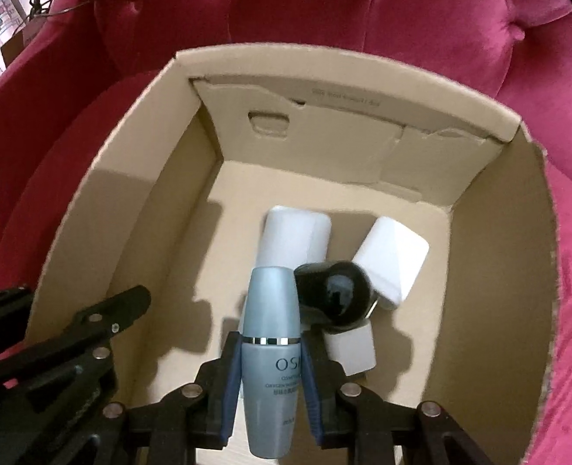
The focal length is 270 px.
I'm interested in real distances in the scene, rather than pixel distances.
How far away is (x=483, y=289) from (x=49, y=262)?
0.731ft

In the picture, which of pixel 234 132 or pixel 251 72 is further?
pixel 234 132

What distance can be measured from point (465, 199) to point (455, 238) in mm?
31

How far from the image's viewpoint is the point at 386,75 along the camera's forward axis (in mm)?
118

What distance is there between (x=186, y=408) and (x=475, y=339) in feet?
0.479

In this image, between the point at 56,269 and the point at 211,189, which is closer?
the point at 56,269

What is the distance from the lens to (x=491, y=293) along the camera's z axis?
112 millimetres

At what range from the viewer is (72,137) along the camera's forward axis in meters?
0.311

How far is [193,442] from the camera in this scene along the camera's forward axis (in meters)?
0.053

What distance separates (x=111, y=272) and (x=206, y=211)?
0.106 metres

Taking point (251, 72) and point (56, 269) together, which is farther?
point (251, 72)

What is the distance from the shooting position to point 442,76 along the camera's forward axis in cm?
25.0

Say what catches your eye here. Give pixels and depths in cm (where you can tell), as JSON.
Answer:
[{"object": "blue-grey bottle", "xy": [271, 360], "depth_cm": 9.8}, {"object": "white block", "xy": [391, 252], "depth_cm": 16.0}, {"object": "black cap", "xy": [337, 295], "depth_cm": 12.9}, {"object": "cardboard box", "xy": [501, 299]}]

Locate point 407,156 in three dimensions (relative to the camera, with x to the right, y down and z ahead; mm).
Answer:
(83, -54, 167)

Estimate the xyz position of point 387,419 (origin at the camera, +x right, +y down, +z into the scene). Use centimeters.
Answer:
(2.9, 5.0, 5.7)

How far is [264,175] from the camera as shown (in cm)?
22.3

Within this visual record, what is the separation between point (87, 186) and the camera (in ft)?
0.328

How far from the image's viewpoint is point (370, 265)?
15.8 cm
